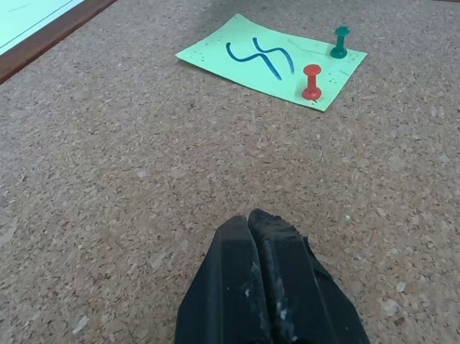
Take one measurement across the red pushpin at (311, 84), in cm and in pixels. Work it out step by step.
True size: about 1.4 cm
Edges: (311, 64), (311, 99)
Apparent size = 99 - 64 = 35 px
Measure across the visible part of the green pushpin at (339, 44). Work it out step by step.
True size: about 1.4 cm
Edges: (337, 58), (342, 26)
Apparent size = sqrt((342 - 337)^2 + (58 - 26)^2) = 32 px
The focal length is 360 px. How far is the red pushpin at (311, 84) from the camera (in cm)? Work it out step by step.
Depth = focal length * true size / apparent size = 360 * 1.4 / 35 = 14.4 cm
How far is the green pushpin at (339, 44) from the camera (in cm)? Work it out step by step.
Depth = focal length * true size / apparent size = 360 * 1.4 / 32 = 15.7 cm
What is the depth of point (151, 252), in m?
0.105
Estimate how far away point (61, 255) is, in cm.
10.6
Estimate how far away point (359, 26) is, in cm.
18.8
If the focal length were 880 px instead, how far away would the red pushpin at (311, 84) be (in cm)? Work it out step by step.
Depth = focal length * true size / apparent size = 880 * 1.4 / 35 = 35.2 cm
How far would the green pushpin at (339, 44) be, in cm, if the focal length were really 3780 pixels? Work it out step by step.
Depth = focal length * true size / apparent size = 3780 * 1.4 / 32 = 165.4 cm
